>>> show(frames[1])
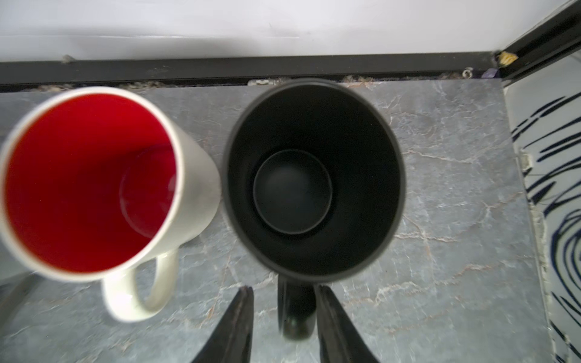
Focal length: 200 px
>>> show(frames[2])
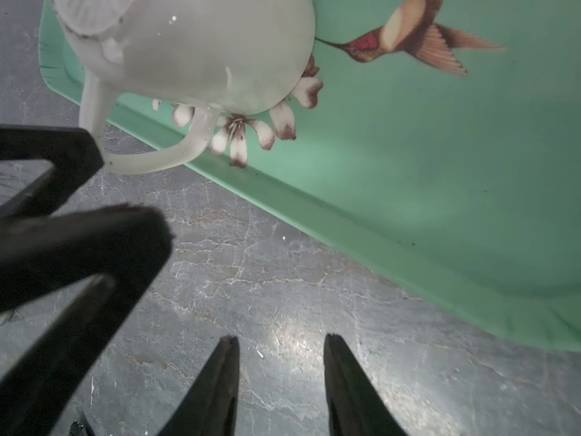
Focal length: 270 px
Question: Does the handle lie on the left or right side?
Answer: Left

